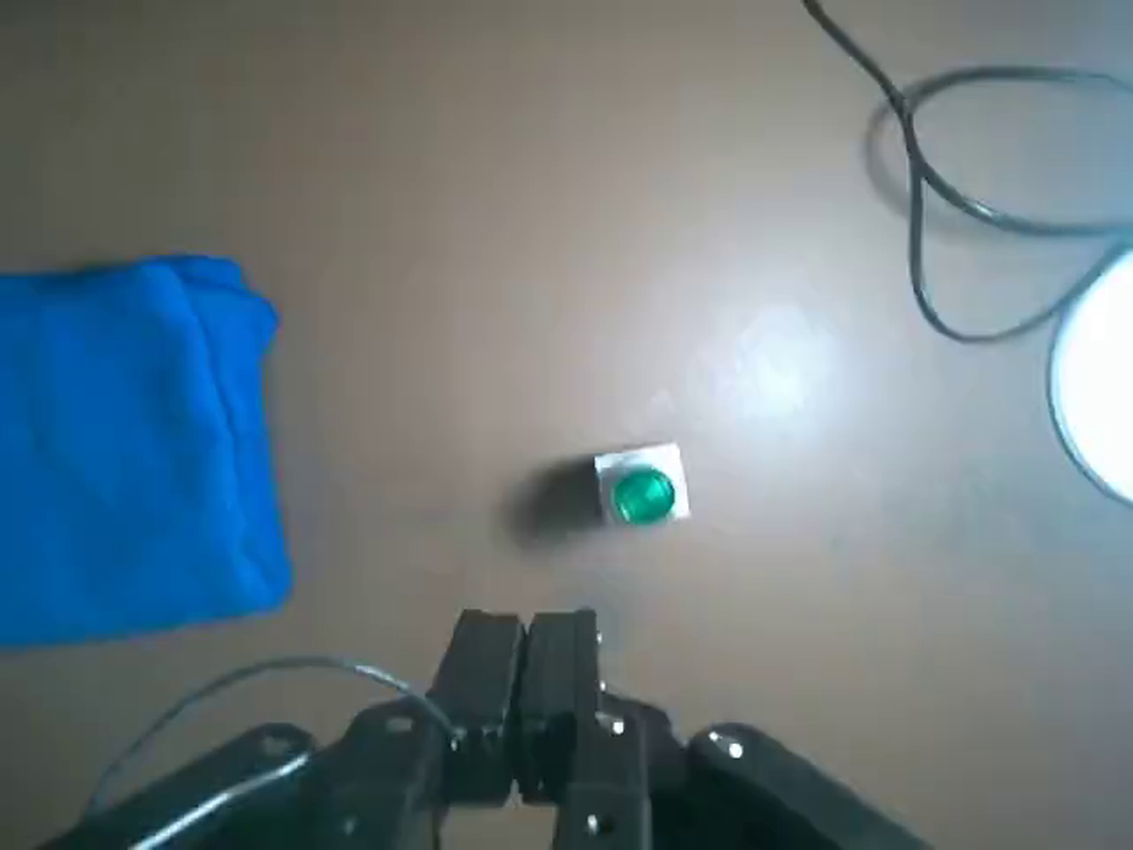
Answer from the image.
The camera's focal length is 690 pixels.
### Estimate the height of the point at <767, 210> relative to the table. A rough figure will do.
Its height is 0cm.

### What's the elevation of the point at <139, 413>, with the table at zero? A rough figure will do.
Its height is 3cm.

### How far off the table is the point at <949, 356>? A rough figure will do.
It's 0cm up.

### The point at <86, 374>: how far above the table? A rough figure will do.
It's 2cm up.

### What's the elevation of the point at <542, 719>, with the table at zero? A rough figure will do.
Its height is 23cm.

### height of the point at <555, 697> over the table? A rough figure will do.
It's 23cm up.

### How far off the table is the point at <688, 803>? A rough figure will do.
Its height is 24cm.

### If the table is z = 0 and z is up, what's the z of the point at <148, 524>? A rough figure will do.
Its height is 3cm.

